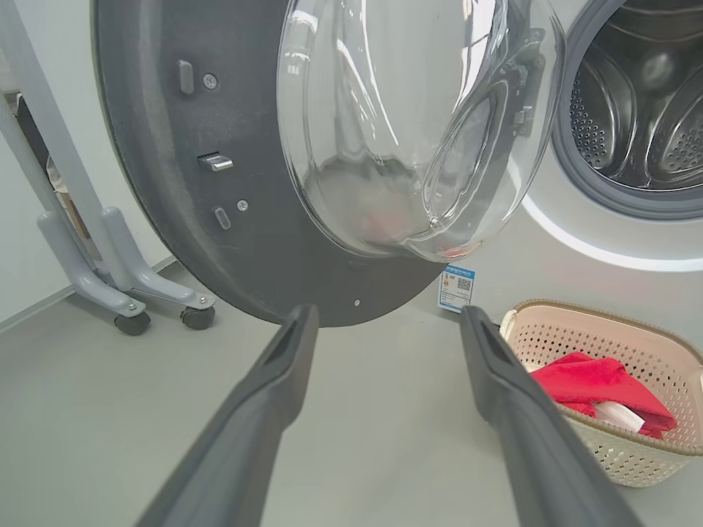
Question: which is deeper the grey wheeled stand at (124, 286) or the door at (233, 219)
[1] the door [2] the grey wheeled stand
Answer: 2

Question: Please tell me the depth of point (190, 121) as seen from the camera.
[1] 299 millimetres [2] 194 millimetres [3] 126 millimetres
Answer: 2

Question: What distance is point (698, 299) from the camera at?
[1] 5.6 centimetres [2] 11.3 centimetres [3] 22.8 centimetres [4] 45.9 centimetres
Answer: 4

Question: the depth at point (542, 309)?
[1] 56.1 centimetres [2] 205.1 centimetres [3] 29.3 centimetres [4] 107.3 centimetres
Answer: 1

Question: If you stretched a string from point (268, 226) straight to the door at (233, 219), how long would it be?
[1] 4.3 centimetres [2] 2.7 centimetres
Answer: 2

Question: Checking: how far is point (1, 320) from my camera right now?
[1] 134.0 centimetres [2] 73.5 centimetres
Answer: 2

